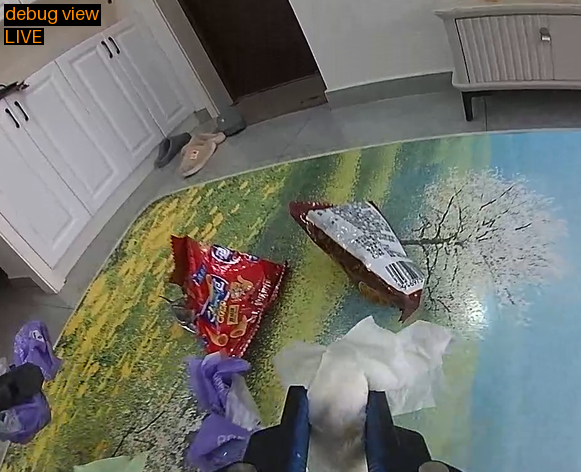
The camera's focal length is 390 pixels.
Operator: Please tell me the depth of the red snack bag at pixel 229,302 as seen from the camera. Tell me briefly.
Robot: About 231 millimeters from the camera.
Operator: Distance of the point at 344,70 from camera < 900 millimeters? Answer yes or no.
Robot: no
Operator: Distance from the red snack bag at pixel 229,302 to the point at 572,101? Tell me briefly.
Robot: 1443 millimeters or so.
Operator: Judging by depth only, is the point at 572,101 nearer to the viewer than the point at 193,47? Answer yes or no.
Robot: yes
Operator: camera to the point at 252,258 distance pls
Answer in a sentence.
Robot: The depth is 261 millimeters.
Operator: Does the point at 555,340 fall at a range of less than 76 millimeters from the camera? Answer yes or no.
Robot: no
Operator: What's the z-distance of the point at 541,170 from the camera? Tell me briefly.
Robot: Somewhere near 227 millimeters.
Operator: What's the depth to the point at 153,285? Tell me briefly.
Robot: 330 millimeters, roughly.
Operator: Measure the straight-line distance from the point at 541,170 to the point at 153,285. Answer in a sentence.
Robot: That's roughly 326 millimeters.
